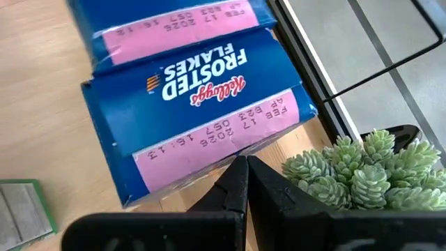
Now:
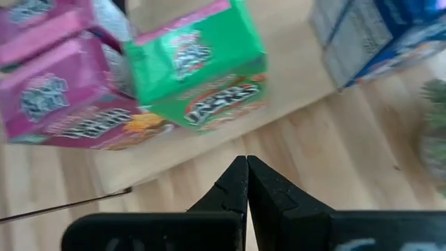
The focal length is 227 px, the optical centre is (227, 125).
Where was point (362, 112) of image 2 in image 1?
hidden
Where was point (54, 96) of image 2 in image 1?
out of view
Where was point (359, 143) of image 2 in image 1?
hidden
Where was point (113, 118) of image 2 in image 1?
out of view
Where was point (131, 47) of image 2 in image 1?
moved
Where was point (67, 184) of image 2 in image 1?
out of view
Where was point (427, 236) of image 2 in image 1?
on the gripper
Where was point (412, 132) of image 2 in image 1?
hidden
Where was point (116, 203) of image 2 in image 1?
out of view
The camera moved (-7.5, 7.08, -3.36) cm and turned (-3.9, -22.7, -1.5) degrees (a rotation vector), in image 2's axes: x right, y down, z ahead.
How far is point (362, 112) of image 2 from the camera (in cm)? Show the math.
In image 1: hidden, so can't triangulate
Estimated depth ~ 25.7 cm
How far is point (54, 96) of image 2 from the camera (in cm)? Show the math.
In image 1: out of view, so can't triangulate
Estimated depth ~ 12.7 cm
